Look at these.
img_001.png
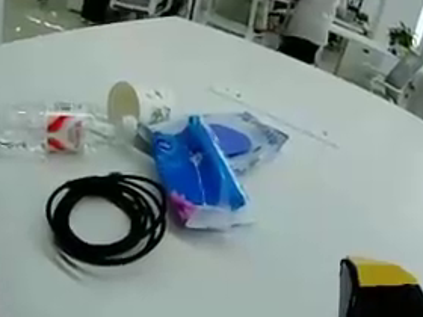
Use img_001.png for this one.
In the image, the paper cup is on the left.
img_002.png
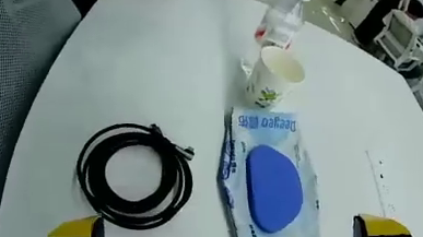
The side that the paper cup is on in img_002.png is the right.
